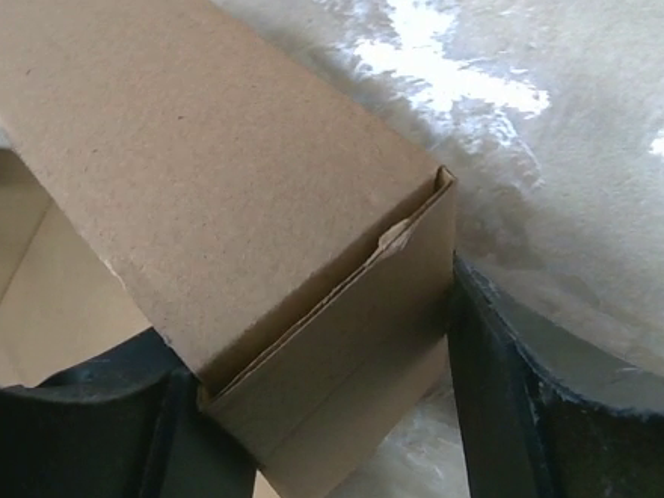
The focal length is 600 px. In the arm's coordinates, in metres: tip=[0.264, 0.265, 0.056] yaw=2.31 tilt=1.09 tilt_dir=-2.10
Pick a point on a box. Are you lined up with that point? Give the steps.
Box: at (196, 190)
Where the gripper would land, going straight down: (359, 267)
Error right in the image ≈ 0.002 m
Error up in the image ≈ 0.011 m
Image right, in the arm's axes = (cos(yaw), sin(yaw)) = (cos(2.31), sin(2.31)) = (-0.674, 0.739)
Image up, in the arm's axes = (-sin(yaw), cos(yaw)) = (-0.739, -0.674)
Move = error right × image right + error up × image up = 0.002 × (-0.674, 0.739) + 0.011 × (-0.739, -0.674) = (-0.009, -0.006) m
Goal = tip + move = (0.264, 0.265) + (-0.009, -0.006) = (0.255, 0.259) m
Length of the move = √((-0.009)² + (-0.006)²) = 0.011 m
Lined up (within 0.02 m)? 0.011 < 0.02, so yes
